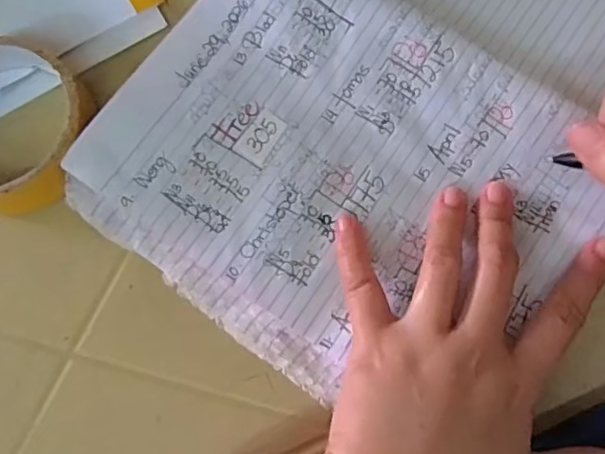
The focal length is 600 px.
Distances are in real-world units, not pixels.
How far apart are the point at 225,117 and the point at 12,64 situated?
12.6 centimetres

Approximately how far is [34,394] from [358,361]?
0.162 meters

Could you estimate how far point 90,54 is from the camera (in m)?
0.330

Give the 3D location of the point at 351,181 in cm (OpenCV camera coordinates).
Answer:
(2.6, -2.4, 30.5)

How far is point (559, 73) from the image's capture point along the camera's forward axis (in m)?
0.310

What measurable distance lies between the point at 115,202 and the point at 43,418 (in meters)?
0.109

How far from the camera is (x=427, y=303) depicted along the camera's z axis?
263mm

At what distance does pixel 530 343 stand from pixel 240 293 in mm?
136

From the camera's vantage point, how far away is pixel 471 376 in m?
0.248

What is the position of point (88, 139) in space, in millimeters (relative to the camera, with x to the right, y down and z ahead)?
(-101, -43, 296)

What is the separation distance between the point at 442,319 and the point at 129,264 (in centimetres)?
15.9

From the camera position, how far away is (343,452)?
0.245 m

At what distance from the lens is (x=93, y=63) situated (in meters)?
0.330

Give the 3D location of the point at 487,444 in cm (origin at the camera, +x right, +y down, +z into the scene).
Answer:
(7.4, 8.5, 24.1)

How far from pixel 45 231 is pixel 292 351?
0.461 feet

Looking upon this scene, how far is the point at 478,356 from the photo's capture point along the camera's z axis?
25.2cm

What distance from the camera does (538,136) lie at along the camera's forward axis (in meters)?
0.297

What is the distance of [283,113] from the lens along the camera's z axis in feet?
1.016
